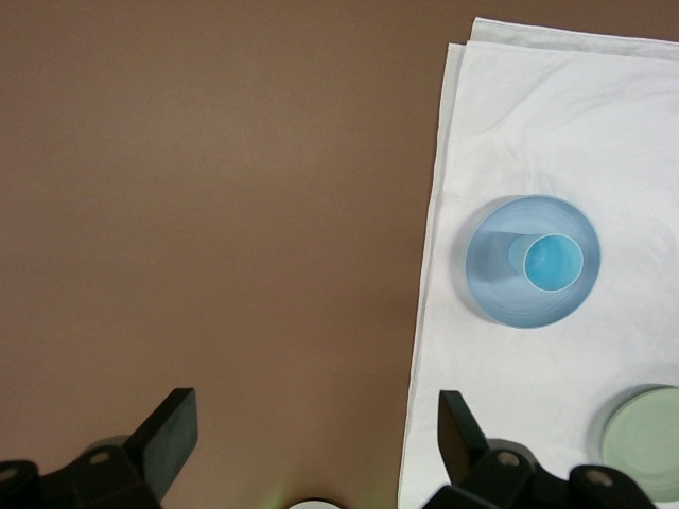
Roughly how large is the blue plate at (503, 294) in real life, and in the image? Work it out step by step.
True size ≈ 19.6 cm
Edge pixels: (466, 261), (599, 261)
Apparent size = 599 − 466 = 133 px
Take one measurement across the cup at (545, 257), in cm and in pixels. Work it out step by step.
True size ≈ 7.8 cm
Edge pixels: (545, 234), (545, 291)
Apparent size = 291 − 234 = 57 px
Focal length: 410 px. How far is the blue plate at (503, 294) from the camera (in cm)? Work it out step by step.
Depth = focal length × true size ÷ apparent size = 410 × 19.6 ÷ 133 = 60.4 cm
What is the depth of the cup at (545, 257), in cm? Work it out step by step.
Depth = focal length × true size ÷ apparent size = 410 × 7.8 ÷ 57 = 56.1 cm
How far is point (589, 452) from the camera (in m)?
0.67
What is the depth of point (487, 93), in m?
0.58
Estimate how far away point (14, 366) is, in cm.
66.0
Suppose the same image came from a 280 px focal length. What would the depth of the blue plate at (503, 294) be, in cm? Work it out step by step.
Depth = focal length × true size ÷ apparent size = 280 × 19.6 ÷ 133 = 41.3 cm
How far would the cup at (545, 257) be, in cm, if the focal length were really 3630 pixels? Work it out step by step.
Depth = focal length × true size ÷ apparent size = 3630 × 7.8 ÷ 57 = 496.7 cm
